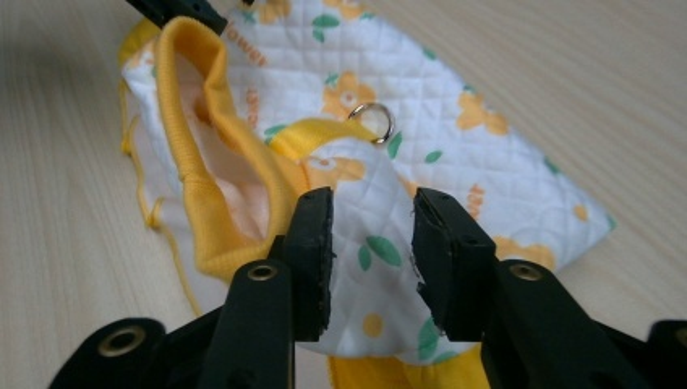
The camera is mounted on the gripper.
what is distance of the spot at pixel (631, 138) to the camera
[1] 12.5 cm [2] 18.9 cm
2

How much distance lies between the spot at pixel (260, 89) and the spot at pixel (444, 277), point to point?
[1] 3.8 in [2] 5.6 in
2

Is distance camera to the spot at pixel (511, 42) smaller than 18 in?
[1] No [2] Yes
2

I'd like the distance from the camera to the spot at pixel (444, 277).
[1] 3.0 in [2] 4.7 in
1

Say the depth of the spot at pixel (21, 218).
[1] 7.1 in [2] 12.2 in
1

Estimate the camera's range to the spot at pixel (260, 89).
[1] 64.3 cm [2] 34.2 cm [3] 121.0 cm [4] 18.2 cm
4

